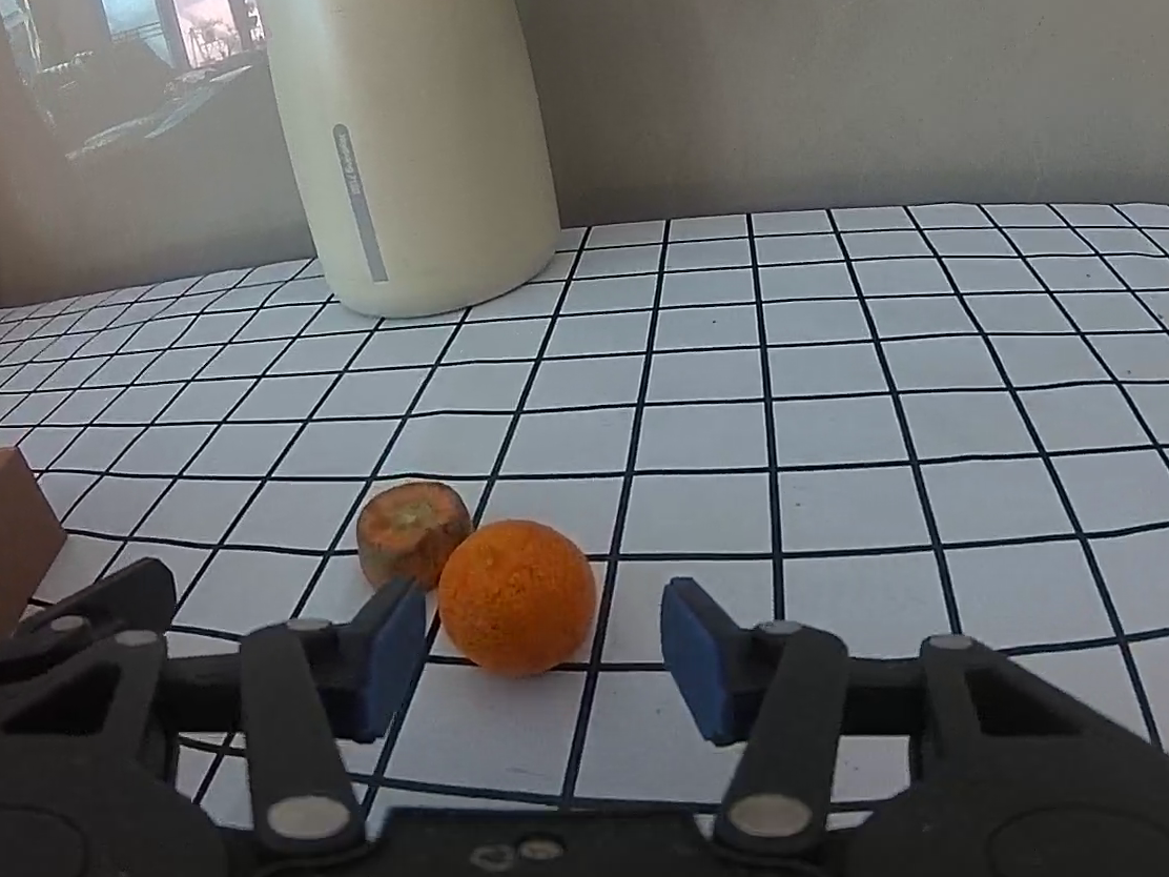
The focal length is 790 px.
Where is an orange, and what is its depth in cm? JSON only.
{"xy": [517, 593], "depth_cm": 17.8}
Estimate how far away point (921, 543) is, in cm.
20.4
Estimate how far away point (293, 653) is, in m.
0.09
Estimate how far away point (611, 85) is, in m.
0.44
